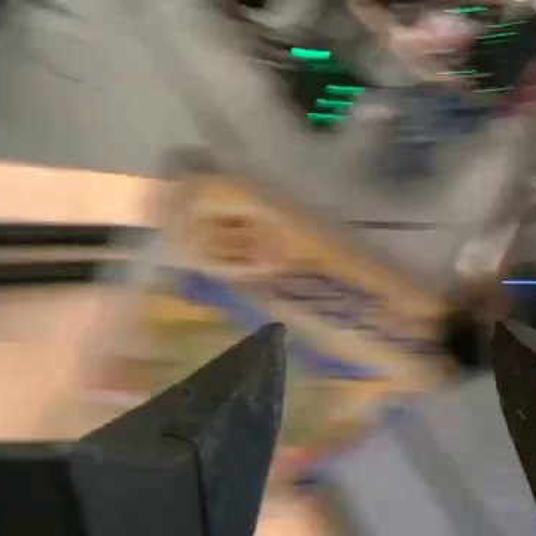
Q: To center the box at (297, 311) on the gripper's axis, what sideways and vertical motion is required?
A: 3.7 centimetres to the left, 8.2 centimetres down
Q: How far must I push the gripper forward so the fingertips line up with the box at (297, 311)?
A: 19.2 centimetres
